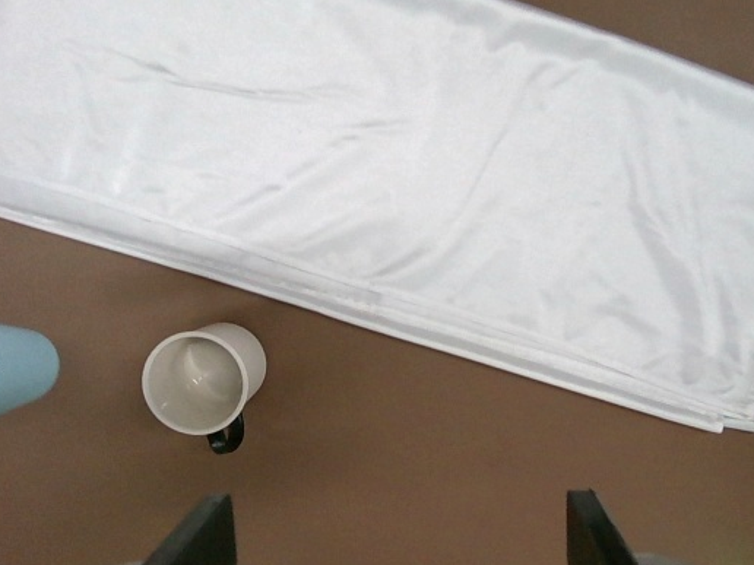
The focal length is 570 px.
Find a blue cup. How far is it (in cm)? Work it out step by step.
Location: (13, 361)
Endpoints: (14, 327), (14, 408)
Apparent size = 408 - 327 = 81 px
True size ~ 7.5 cm
Distance from the camera = focal length * true size / apparent size = 570 * 7.5 / 81 = 52.8 cm
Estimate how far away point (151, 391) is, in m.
0.499
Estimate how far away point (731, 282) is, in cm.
59.4
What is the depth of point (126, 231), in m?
0.567
